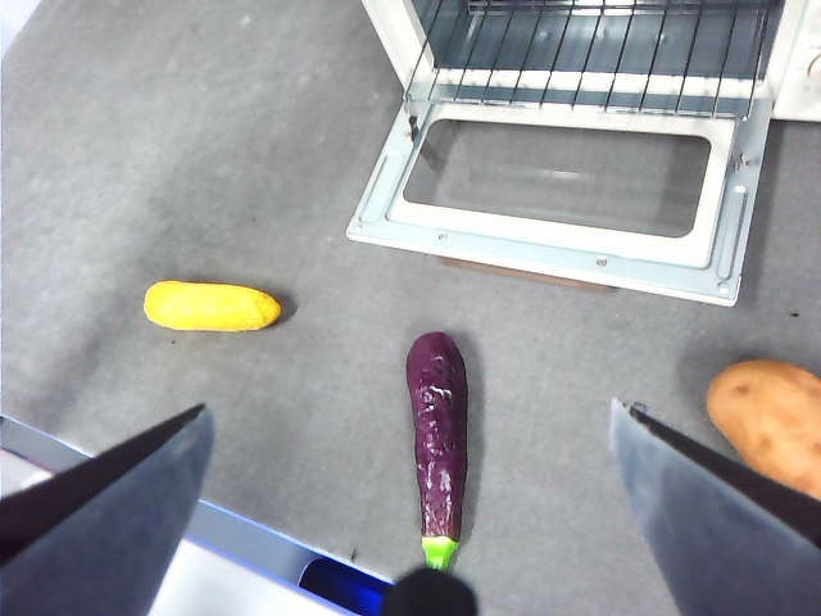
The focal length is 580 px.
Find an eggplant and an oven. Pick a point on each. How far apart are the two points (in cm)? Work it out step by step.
Eggplant: pixel (438, 381), depth ~ 41.5 cm
Oven: pixel (580, 140), depth ~ 49.6 cm
Difference in the image plane ~ 23.2 cm
Depth difference = 49.6 - 41.5 = 8.1 cm
Straight-line distance = sqrt(difference in the image plane**2 + depth difference**2) = sqrt(23.2**2 + 8.1**2) = 24.6 cm
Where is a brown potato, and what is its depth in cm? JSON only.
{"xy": [762, 401], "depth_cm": 33.3}
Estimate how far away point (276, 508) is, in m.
0.46
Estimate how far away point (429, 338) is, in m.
0.44
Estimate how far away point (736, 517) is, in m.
0.09
